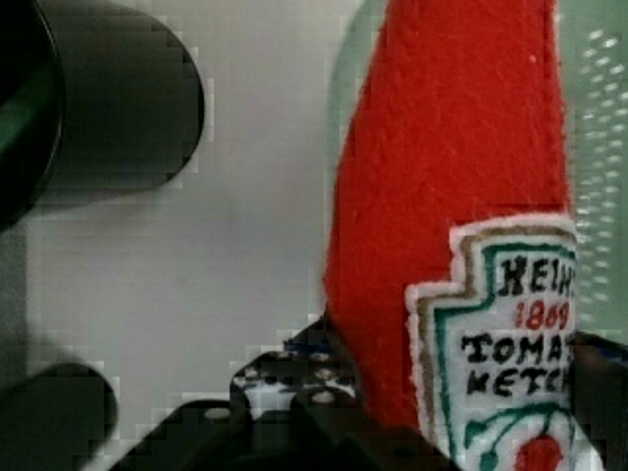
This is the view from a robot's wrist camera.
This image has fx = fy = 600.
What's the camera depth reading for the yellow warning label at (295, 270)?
The camera can't see the yellow warning label from here.
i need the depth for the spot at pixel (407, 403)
Around 0.139 meters.
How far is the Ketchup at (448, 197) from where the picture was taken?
I'd say 0.137 meters.
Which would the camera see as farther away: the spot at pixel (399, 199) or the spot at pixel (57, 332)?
That's the spot at pixel (57, 332).
